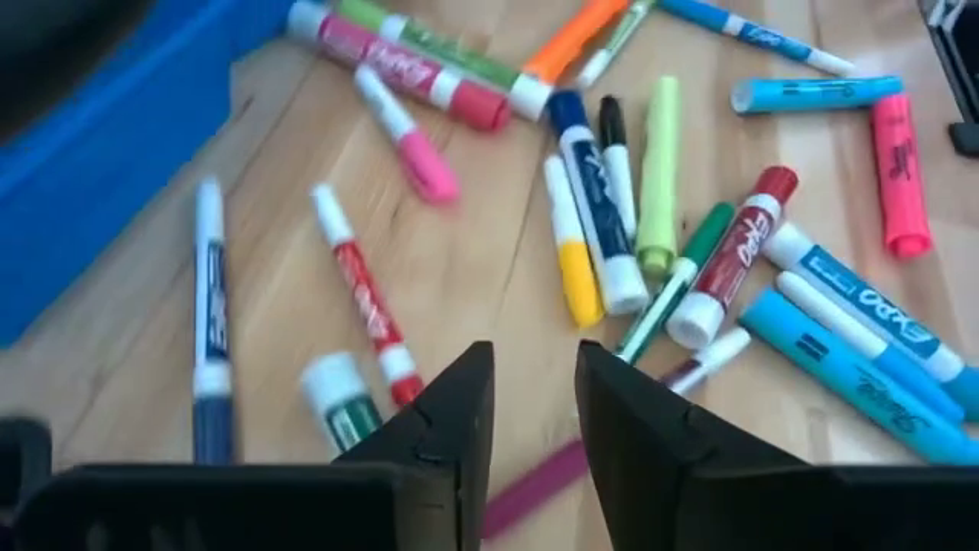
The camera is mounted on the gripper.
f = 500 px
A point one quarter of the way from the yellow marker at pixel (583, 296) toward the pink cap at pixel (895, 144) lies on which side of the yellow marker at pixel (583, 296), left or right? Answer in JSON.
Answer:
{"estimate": "right"}
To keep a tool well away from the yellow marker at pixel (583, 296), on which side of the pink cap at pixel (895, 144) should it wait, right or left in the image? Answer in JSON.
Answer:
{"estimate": "right"}
